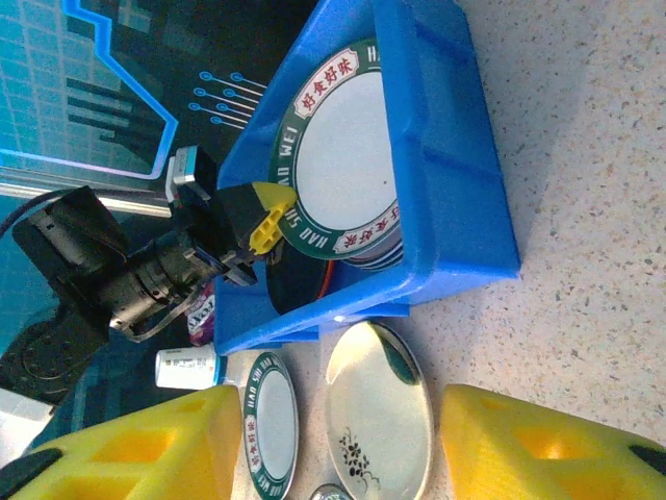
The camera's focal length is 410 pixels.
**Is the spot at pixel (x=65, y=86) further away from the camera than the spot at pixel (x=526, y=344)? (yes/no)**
yes

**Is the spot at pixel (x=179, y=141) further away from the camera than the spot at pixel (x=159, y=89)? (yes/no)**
yes

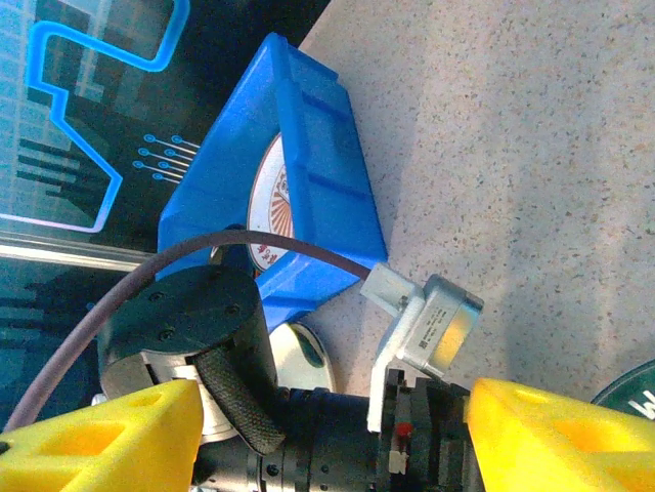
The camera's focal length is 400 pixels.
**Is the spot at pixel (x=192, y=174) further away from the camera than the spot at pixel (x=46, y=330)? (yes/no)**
no

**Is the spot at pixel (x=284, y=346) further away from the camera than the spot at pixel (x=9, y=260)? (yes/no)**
no

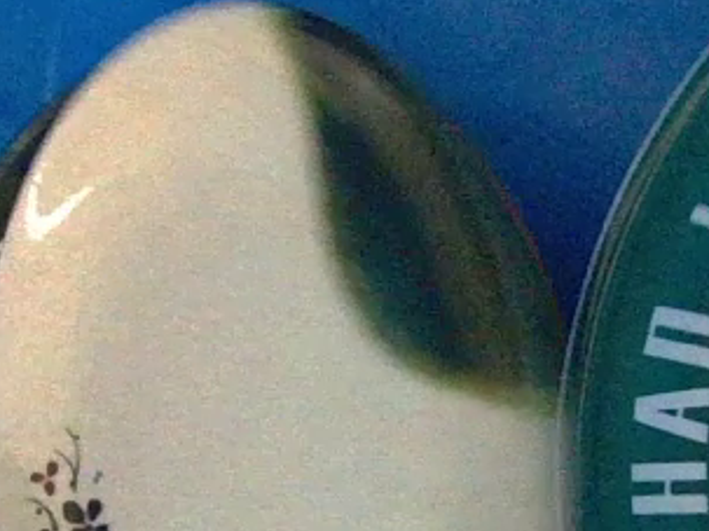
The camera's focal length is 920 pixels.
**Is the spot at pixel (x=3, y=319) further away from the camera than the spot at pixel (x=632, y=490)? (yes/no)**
yes

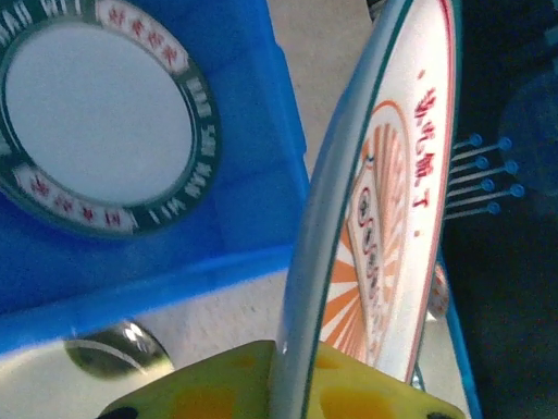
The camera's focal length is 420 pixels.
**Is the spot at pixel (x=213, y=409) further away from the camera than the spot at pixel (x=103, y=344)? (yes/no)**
no

